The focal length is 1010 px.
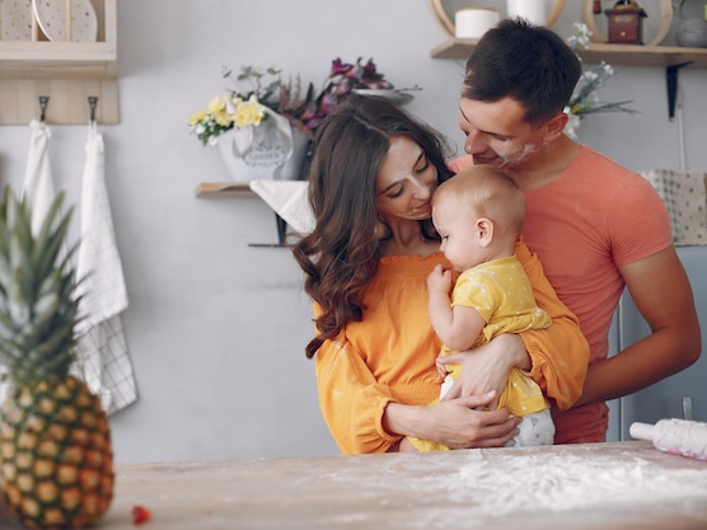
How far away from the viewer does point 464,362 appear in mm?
1724

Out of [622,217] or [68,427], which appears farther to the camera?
[622,217]

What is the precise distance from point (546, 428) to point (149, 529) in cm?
88

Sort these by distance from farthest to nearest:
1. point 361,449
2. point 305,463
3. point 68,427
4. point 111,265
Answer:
point 111,265, point 361,449, point 305,463, point 68,427

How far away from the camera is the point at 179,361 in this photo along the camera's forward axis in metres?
3.13

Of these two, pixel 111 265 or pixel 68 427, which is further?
pixel 111 265

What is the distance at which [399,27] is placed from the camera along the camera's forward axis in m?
3.27

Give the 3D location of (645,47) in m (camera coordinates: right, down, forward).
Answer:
(0.95, -0.71, 3.29)

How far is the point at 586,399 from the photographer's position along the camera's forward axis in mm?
1914

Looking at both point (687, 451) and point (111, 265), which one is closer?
point (687, 451)

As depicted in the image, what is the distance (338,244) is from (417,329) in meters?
0.22

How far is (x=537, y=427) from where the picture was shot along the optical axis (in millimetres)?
1712

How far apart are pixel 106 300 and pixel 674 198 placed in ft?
5.56

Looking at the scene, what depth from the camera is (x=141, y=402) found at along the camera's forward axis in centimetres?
310

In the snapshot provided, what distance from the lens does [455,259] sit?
1.80 meters

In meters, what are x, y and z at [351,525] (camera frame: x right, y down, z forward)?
(0.00, 0.26, 1.02)

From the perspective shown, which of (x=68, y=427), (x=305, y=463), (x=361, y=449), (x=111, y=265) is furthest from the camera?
(x=111, y=265)

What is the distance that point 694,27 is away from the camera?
3.39 meters

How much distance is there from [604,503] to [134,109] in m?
2.30

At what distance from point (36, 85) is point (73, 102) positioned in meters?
0.11

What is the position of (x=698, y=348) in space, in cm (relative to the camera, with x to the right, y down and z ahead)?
(70, 17, 204)

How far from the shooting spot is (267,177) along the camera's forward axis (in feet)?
9.67

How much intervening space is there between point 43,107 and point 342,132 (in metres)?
1.42
